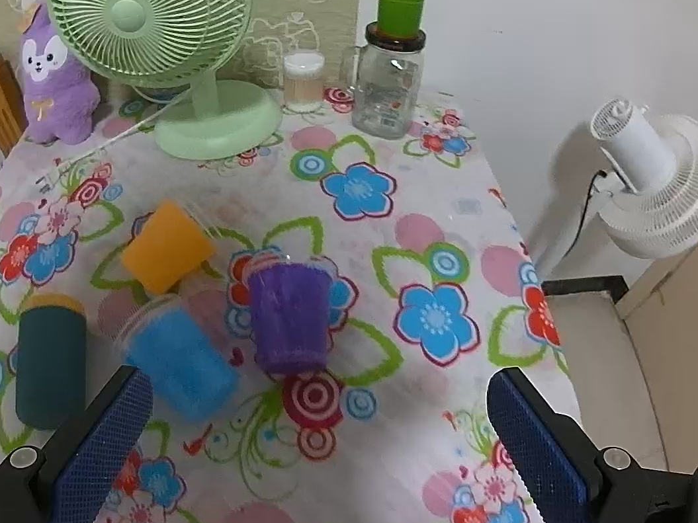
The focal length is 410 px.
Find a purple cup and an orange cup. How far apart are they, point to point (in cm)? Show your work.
Purple cup: pixel (287, 293), depth: about 29.8 cm
Orange cup: pixel (173, 242), depth: about 33.7 cm
Gap across the image: about 11.0 cm
Depth gap = 33.7 - 29.8 = 3.9 cm
Distance = sqrt(gap across the image^2 + depth gap^2) = sqrt(11.0^2 + 3.9^2) = 11.7 cm
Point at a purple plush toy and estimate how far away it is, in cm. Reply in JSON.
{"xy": [59, 93], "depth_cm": 45.5}
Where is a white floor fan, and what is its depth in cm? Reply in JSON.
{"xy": [665, 200], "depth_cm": 48.7}
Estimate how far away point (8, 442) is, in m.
0.263
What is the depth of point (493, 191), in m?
0.467
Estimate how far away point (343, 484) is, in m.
0.271
